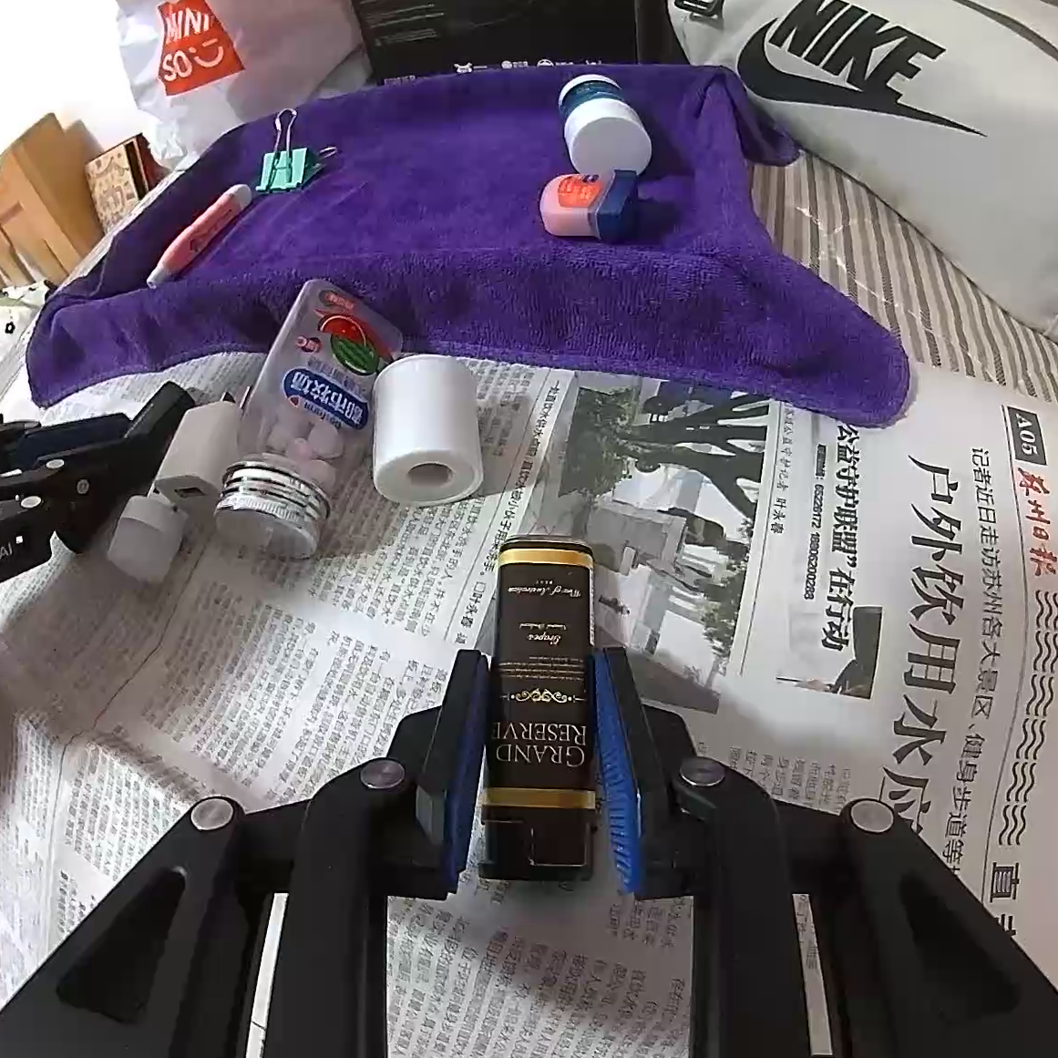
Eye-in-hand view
Which side edge of the image does the white tape roll at column 426, row 407 manage to be nearer to than the newspaper at column 856, row 613, left or right?
Answer:
left
Cutting the photo along a vertical line between the newspaper at column 856, row 613 and the white tape roll at column 426, row 407, which half, left or right, would the newspaper at column 856, row 613 end up in?
Answer:
right
